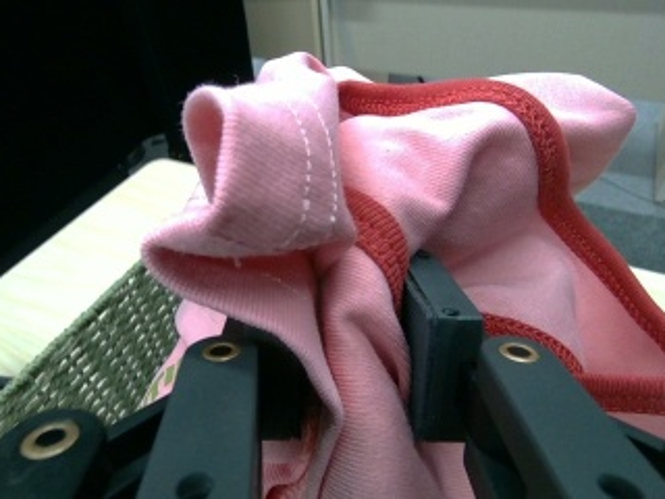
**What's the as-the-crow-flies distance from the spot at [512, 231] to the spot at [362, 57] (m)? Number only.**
1.603

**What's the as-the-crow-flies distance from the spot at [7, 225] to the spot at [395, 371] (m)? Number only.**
1.123

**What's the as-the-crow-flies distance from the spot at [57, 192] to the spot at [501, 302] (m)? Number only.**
1.175

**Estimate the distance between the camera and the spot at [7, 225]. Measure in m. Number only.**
0.938

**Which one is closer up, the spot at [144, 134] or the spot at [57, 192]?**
spot at [57, 192]

